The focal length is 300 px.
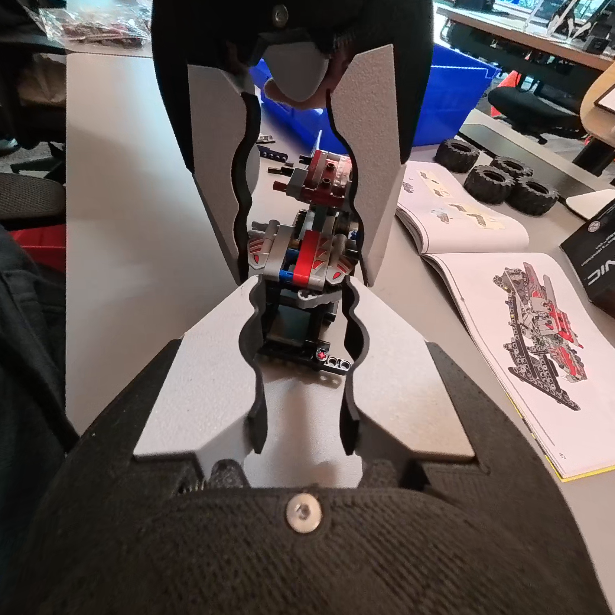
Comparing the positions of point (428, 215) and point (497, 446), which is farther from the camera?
point (428, 215)

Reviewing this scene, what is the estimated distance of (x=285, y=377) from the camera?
7.36 inches

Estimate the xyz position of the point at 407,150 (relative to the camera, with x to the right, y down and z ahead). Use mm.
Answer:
(40, -63, 121)

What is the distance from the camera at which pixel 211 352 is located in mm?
87

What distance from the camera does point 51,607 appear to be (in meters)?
0.04

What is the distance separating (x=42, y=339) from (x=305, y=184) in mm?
186

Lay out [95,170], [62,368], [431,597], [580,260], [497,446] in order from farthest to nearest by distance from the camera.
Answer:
[580,260] > [95,170] > [62,368] > [497,446] > [431,597]

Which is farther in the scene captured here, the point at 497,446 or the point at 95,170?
the point at 95,170

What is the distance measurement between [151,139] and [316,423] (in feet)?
1.18

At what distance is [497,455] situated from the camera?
63 millimetres

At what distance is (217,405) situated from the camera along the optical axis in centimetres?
7.2

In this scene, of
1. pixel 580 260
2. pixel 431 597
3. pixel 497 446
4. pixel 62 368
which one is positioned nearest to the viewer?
pixel 431 597

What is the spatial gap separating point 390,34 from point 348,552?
5.74 inches

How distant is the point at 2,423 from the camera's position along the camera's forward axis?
0.444 feet

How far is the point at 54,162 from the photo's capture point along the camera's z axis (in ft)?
4.06

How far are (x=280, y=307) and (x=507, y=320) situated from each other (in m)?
0.19

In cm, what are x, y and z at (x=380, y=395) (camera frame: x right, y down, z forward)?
(1.8, 2.2, 7.5)

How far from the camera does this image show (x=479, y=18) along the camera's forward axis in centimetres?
167.0

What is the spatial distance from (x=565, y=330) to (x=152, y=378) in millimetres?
314

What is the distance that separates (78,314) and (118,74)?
1.498ft

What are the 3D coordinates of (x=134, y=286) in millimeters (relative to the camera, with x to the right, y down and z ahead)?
(-123, -15, 210)

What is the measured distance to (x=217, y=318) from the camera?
0.332ft

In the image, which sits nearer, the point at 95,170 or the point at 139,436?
the point at 139,436
